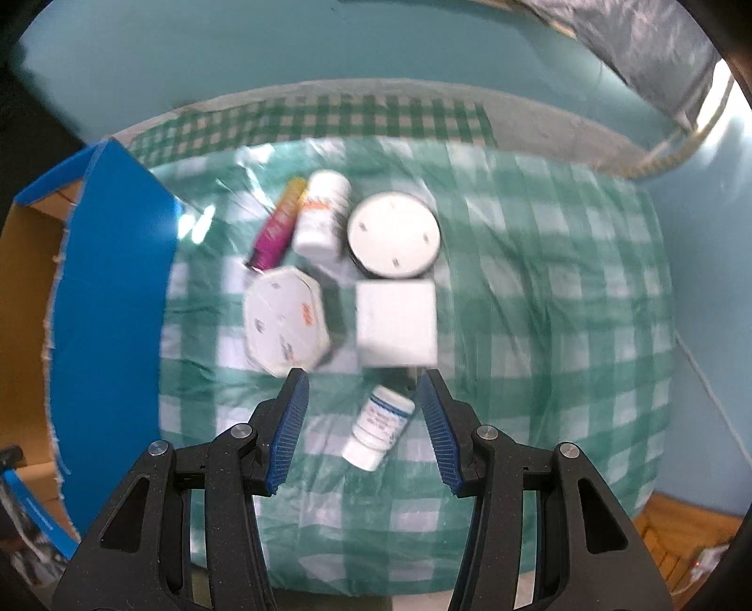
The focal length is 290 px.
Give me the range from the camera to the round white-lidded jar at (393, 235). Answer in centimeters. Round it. 17 cm
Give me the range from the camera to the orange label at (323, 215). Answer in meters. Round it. 0.17 m
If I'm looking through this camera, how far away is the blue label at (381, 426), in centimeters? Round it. 15 cm
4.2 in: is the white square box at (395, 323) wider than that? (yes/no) No
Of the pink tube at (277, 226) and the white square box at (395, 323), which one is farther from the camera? The pink tube
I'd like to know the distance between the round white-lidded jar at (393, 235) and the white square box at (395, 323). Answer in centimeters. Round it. 5 cm
